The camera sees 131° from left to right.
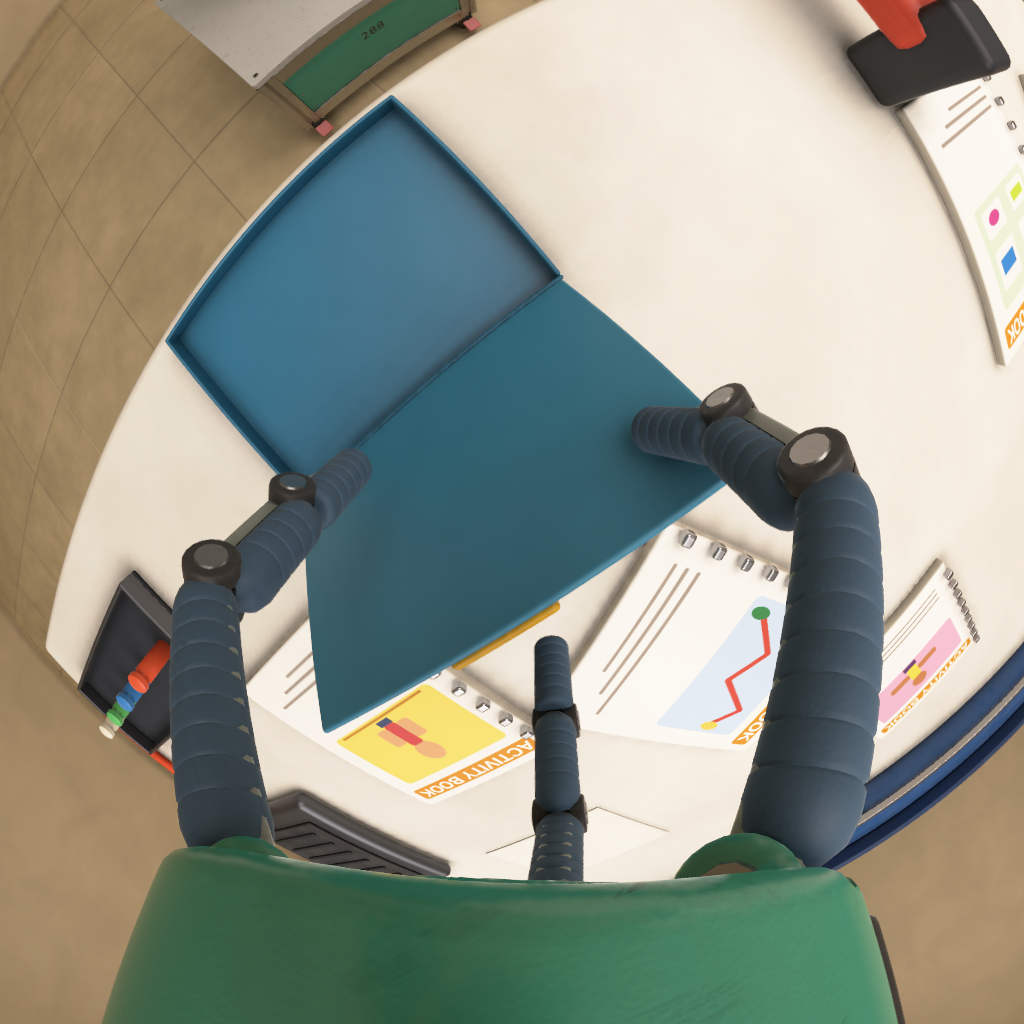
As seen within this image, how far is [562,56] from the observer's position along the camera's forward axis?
17.4 centimetres

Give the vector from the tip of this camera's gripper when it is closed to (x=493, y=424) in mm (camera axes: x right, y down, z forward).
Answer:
(-12, -44, 34)

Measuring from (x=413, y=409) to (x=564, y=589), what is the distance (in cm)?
14.9

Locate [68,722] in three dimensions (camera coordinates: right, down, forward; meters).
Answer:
(-2.551, 1.211, 1.438)

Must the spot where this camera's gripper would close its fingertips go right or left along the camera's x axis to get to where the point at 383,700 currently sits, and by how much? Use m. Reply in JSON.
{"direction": "left", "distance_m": 0.058}

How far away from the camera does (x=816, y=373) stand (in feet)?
0.857

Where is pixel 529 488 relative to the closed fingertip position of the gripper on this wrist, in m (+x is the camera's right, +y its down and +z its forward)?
(0.003, -0.013, 0.006)

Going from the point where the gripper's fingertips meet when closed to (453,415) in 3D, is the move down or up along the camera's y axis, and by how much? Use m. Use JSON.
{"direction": "up", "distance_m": 0.053}

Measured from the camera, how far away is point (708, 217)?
221 mm

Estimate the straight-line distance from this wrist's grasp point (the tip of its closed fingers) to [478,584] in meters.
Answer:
0.029

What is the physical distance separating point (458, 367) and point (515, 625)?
150 mm

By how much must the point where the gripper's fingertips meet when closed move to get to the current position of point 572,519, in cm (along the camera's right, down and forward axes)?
(1.7, -0.1, -1.1)

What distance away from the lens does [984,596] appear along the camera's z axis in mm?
368

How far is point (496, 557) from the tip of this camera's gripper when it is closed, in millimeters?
17

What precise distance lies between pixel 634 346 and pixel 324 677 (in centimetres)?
20.9

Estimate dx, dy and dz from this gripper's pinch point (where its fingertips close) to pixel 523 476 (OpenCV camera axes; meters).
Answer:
(0.001, -0.018, 0.011)

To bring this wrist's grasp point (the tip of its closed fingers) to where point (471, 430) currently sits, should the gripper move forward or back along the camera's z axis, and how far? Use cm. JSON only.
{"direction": "forward", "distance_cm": 4.1}

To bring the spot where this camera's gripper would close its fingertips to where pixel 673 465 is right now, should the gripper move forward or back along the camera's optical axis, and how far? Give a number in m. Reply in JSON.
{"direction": "back", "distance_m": 0.024}

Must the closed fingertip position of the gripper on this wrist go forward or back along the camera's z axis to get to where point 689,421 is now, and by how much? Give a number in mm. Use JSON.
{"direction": "back", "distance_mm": 56}

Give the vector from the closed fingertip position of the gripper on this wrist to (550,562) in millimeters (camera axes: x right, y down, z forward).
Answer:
(9, 14, -13)
